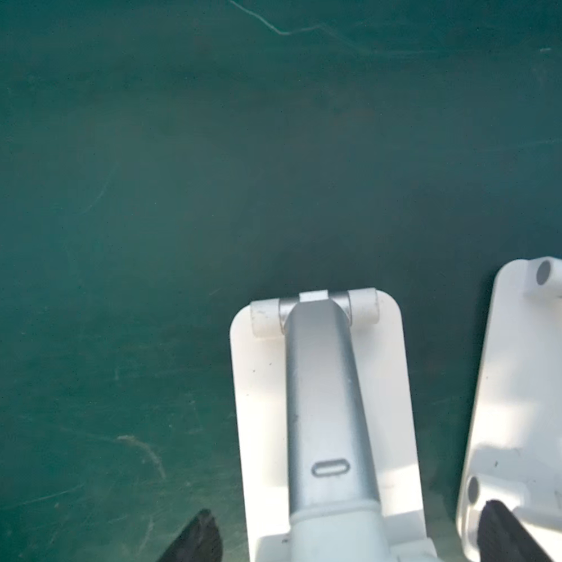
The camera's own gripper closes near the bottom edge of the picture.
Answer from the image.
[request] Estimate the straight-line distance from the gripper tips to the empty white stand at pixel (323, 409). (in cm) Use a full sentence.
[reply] Measured at the fingertips, my distance to the empty white stand at pixel (323, 409) is 3.2 cm.
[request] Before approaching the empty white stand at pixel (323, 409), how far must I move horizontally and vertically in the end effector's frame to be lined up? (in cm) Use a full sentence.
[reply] To line the gripper up with the empty white stand at pixel (323, 409) in its own frame, it should move 0.4 cm left and 3.0 cm up.
